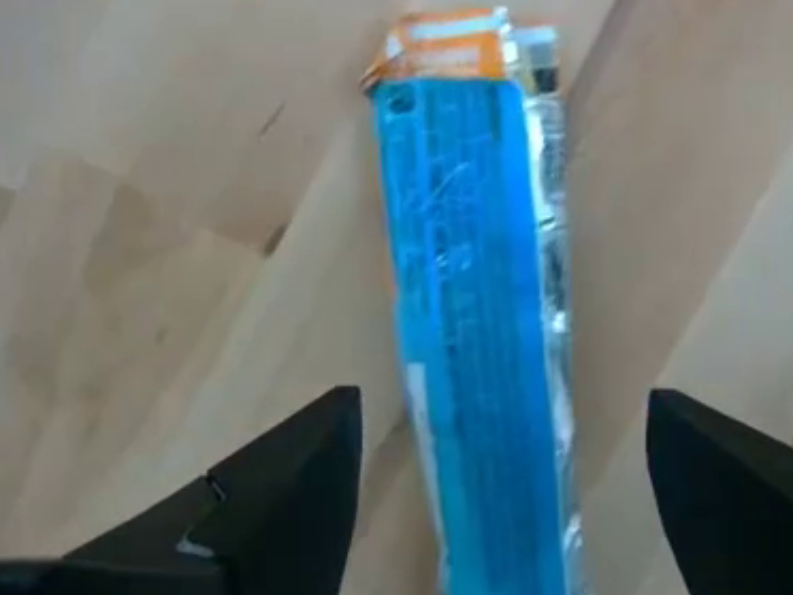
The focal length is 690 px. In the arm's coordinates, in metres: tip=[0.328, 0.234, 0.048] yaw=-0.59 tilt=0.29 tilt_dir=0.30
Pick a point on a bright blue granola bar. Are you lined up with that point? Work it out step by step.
Bright blue granola bar: pixel (480, 367)
Where the gripper would land: (484, 392)
Gap right in the image ≈ -0.001 m
Gap up in the image ≈ 0.004 m
Image right, in the arm's axes = (cos(yaw), sin(yaw)) = (cos(-0.59), sin(-0.59)) = (0.831, -0.556)
Image up, in the arm's axes = (-sin(yaw), cos(yaw)) = (0.556, 0.831)
Move = gap right · image right + gap up · image up = -0.001 · (0.831, -0.556) + 0.004 · (0.556, 0.831) = (0.001, 0.004) m
Target = tip + move = (0.328, 0.234) + (0.001, 0.004) = (0.329, 0.238) m
Length of the move = √(0.001² + 0.004²) = 0.004 m
Lined up (within 0.02 m)? 0.004 < 0.02, so yes
